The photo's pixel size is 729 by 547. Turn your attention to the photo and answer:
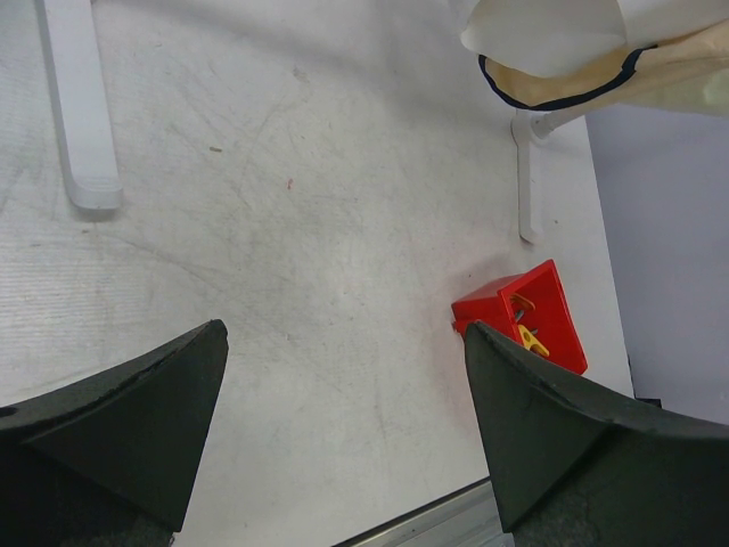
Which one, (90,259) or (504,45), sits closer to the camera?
(90,259)

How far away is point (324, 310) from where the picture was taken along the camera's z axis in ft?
1.366

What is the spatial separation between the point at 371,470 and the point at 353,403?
65 millimetres

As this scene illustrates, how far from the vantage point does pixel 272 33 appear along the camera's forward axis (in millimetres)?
430

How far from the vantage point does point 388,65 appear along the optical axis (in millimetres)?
525

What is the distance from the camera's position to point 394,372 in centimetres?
45.5

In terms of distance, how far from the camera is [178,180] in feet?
1.159

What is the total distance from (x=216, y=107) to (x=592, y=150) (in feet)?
2.590

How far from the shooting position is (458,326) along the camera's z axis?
514 millimetres

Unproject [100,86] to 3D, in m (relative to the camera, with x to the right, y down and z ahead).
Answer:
(-0.183, -0.135, 0.310)

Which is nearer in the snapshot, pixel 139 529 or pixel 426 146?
pixel 139 529

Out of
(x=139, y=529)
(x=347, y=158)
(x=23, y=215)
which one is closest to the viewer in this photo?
(x=139, y=529)

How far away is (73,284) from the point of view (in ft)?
0.981

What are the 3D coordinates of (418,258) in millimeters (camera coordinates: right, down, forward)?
(63, -23, 502)

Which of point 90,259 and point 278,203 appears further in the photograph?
point 278,203

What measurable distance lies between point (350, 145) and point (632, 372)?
0.708 m

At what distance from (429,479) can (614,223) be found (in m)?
0.661

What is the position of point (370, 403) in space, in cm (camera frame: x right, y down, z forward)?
(0.8, 12.0, 43.1)

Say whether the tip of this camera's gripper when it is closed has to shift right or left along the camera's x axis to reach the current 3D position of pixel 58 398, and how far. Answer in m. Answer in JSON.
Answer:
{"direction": "left", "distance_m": 0.052}

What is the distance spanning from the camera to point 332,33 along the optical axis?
478 millimetres

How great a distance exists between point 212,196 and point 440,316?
27.6 cm

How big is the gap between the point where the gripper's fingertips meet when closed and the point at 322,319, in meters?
0.267

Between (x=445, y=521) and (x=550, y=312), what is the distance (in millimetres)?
265

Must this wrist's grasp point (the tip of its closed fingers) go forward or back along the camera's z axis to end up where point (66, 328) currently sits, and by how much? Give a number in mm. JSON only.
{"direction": "forward", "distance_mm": 143}

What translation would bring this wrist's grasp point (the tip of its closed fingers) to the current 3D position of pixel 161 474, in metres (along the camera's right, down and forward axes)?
(-0.040, 0.027, -0.049)

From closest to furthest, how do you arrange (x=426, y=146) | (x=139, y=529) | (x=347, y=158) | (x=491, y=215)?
(x=139, y=529)
(x=347, y=158)
(x=426, y=146)
(x=491, y=215)

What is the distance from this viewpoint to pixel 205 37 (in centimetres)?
38.7
